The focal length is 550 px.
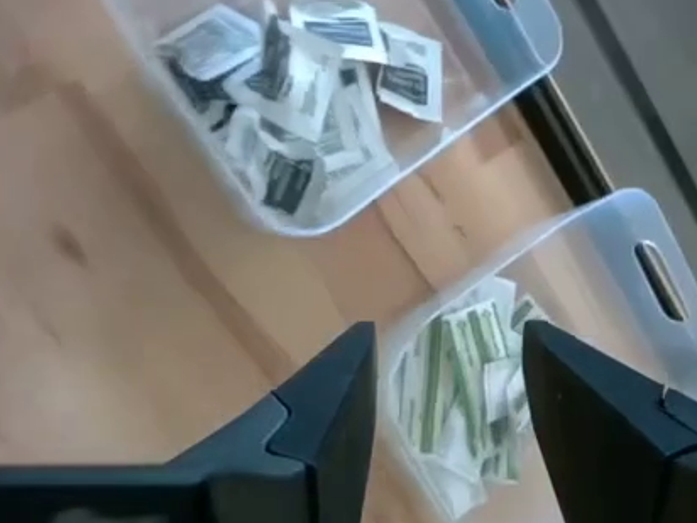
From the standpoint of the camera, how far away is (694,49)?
1604 mm

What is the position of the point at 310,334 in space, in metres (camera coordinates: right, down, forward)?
(-0.020, 0.040, 0.310)

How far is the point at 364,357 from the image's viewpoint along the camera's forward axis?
0.289 feet

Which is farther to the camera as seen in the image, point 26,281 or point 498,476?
point 498,476

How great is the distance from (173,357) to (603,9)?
165.3 cm

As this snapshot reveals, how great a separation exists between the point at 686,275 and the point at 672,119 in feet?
5.009

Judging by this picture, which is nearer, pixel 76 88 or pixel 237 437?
pixel 237 437

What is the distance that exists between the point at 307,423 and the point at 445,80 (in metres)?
0.319

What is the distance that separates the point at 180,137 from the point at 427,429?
206mm

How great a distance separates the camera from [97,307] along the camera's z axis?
0.279 metres

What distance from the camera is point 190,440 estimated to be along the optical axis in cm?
28.6

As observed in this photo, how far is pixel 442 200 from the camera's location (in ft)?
1.126

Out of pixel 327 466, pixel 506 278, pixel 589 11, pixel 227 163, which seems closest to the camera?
pixel 327 466

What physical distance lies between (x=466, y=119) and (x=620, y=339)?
0.189 metres

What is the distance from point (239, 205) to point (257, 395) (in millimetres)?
101

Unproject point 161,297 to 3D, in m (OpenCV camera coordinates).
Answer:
(-0.093, 0.018, 0.288)

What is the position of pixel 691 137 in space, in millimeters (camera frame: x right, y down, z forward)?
(1045, -378, 1564)

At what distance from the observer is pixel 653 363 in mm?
354

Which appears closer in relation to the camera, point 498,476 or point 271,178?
point 271,178

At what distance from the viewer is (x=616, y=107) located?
1.478 m

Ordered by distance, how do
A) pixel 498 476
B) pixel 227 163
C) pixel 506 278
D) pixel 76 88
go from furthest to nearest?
pixel 506 278
pixel 498 476
pixel 76 88
pixel 227 163

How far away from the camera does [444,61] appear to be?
0.349 m

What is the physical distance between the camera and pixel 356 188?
308 mm
